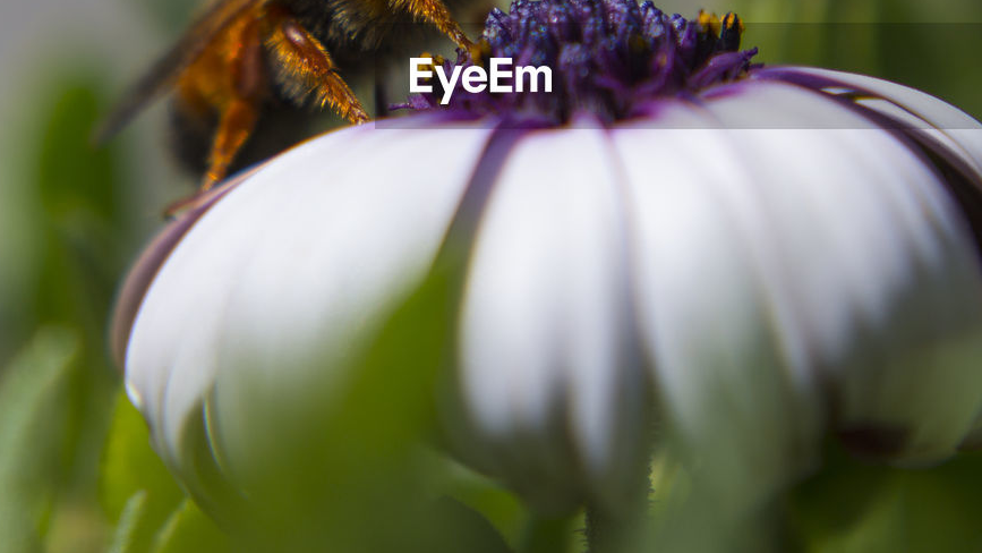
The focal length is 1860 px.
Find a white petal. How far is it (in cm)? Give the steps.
Position in the image: (554, 325)
Opposite edges: (551, 130), (554, 504)
Span in the image = sqrt((554 - 551)^2 + (504 - 130)^2) = 374 px
Physical span ≈ 1.1 cm
Distance = focal length * physical span / span in the image = 1860 * 1.1 / 374 = 5.5 cm
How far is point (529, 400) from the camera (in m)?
0.054
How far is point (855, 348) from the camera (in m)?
0.055
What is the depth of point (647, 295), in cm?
5.5
